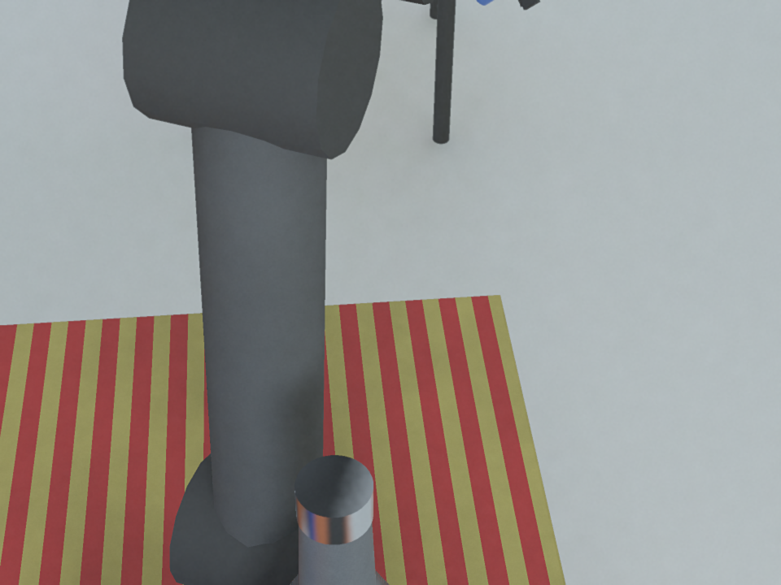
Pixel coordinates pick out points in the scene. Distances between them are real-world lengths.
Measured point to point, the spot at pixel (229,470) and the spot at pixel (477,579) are 27.6 cm apart.
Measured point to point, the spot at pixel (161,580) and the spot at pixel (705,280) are 129.0 cm apart.
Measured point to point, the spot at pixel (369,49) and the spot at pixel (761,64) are 199.7 cm apart.
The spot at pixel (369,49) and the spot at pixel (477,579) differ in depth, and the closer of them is the spot at pixel (369,49).
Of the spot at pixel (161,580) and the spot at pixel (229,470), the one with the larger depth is the spot at pixel (161,580).
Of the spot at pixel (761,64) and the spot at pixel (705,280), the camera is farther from the spot at pixel (761,64).
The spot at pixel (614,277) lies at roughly 195.1 cm from the camera.
